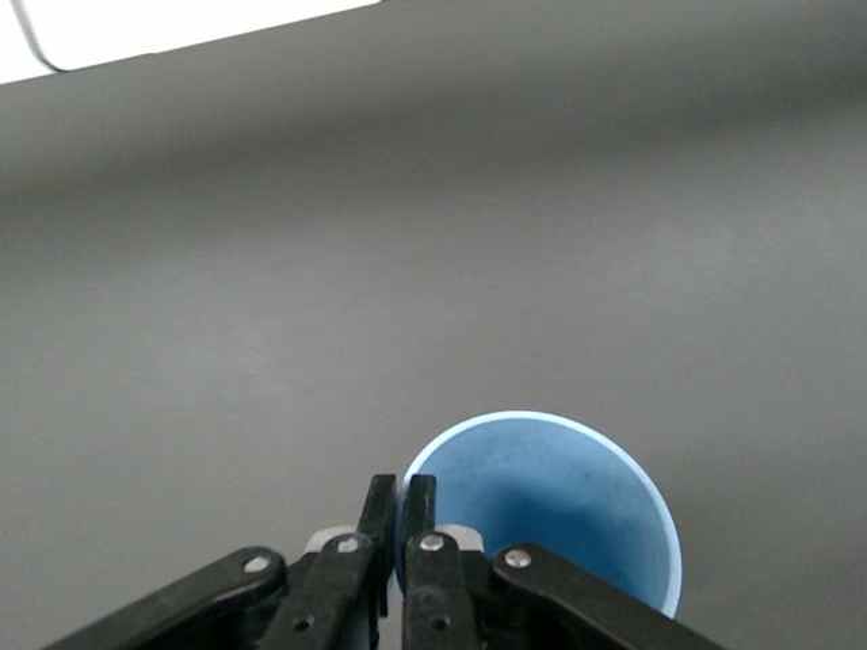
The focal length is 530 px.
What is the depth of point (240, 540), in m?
0.411
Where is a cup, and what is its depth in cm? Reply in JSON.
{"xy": [549, 494], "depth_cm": 18.2}
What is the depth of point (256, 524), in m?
0.413
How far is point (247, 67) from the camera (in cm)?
48.0
